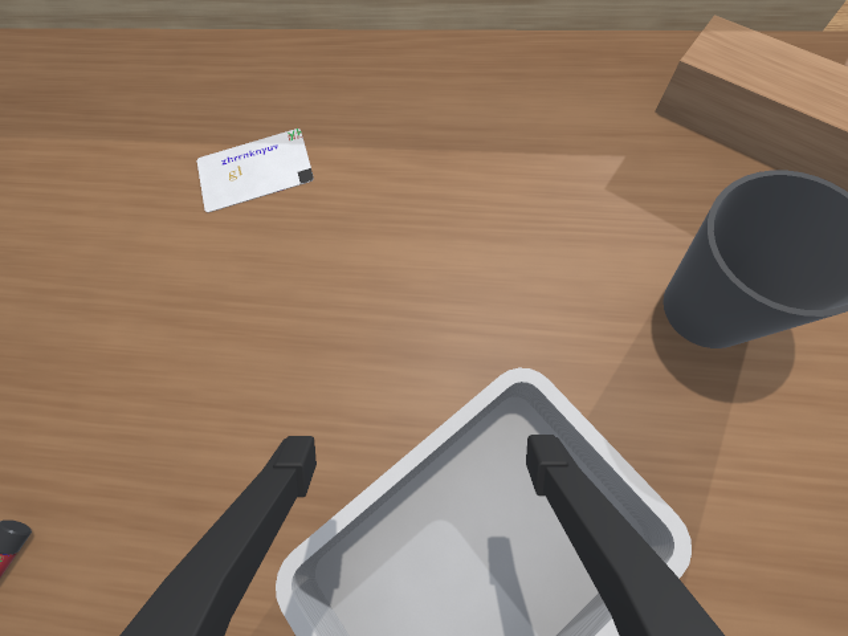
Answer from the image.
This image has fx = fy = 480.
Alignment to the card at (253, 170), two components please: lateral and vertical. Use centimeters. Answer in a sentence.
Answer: Translate 13.0 cm left and 8.7 cm up.
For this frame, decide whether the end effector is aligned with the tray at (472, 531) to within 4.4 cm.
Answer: No.
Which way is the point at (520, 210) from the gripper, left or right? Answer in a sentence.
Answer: The answer is right.
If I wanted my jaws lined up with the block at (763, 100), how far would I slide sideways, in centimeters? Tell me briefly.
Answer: 22.2 cm right, more or less.
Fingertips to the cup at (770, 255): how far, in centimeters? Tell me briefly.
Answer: About 24.8 cm straight-line.
